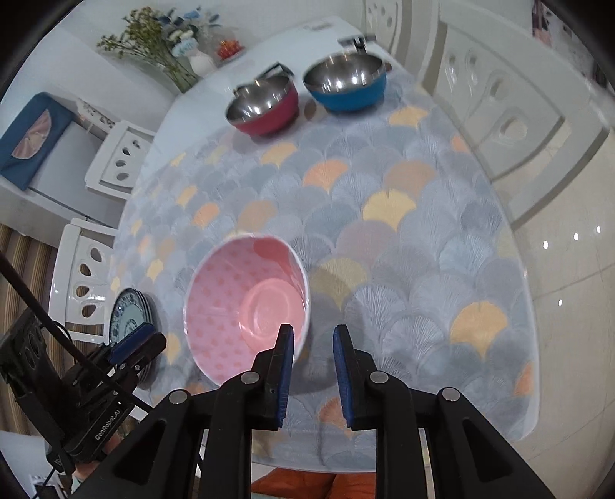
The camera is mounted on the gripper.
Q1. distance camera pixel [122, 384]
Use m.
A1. Roughly 0.119 m.

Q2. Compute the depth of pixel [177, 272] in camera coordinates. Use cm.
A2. Its depth is about 32.8 cm.

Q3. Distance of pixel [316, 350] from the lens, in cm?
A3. Roughly 21.9 cm from the viewpoint.

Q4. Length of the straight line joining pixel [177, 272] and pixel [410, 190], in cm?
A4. Estimated: 33.9 cm.

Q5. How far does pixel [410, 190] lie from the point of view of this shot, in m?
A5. It's 0.223 m away.

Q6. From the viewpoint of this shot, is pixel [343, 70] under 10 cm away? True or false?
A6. False.

